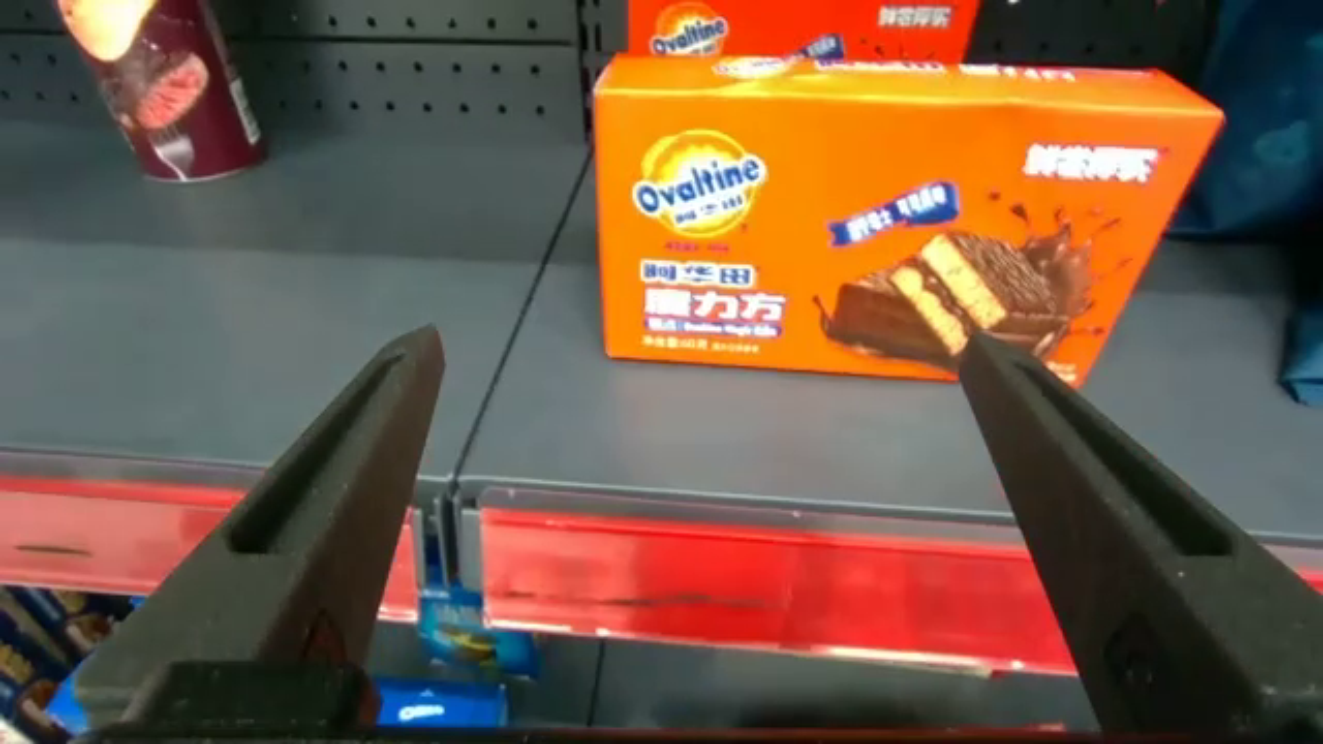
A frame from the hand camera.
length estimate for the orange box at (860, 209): 169mm.
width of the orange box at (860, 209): 104mm.
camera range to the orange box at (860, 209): 206mm.
